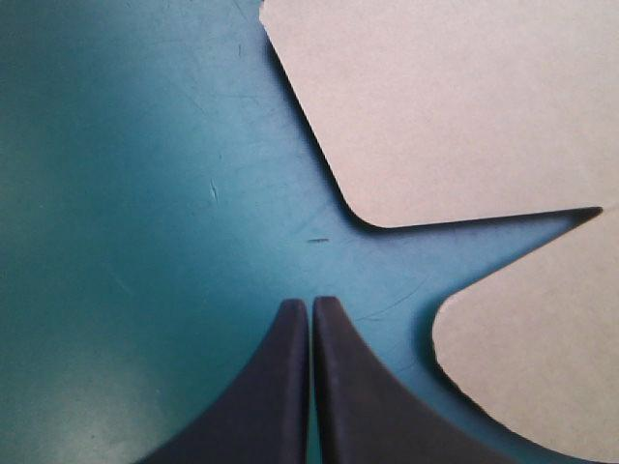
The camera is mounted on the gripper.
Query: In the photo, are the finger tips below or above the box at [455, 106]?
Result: below
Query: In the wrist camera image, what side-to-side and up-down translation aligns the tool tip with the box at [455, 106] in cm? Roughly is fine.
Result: 7 to the right / 4 up
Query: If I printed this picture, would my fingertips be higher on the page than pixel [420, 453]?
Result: yes
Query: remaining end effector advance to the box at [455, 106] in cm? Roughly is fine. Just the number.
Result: 12
